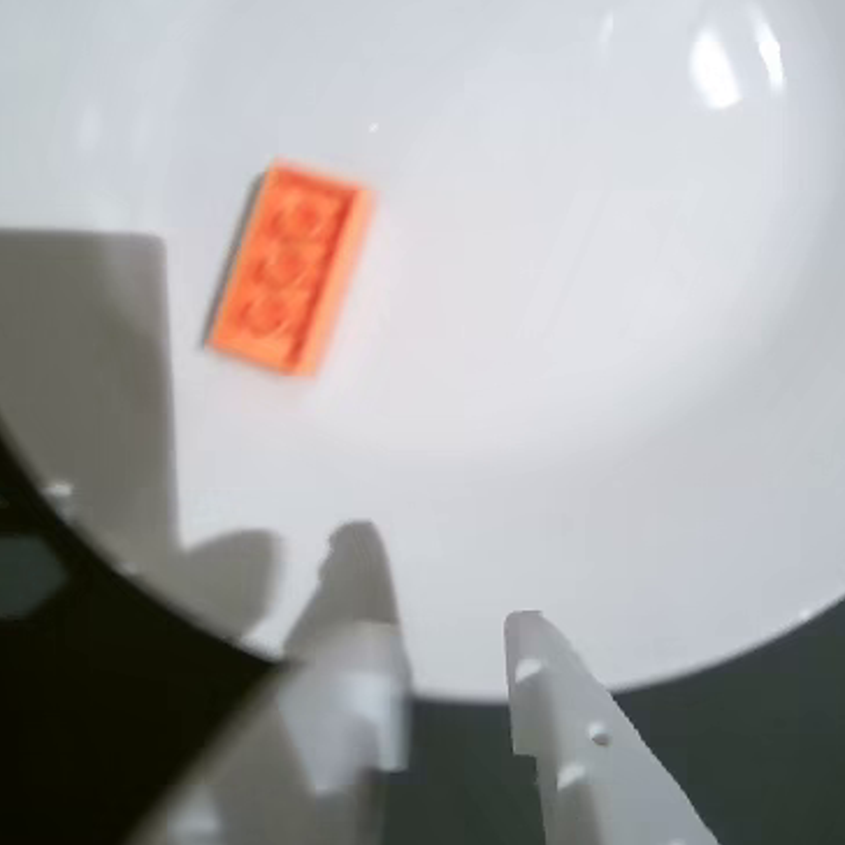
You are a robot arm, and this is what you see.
Operator: depth of the lego block
Roughly is fine. Don't use digits.
Robot: Thirteen centimetres.
Operator: how wide the lego block is? Roughly is fine. Don't use digits.
Robot: Two centimetres.
Operator: what length is the lego block
Roughly is fine. Don't use digits.
Robot: Three centimetres.
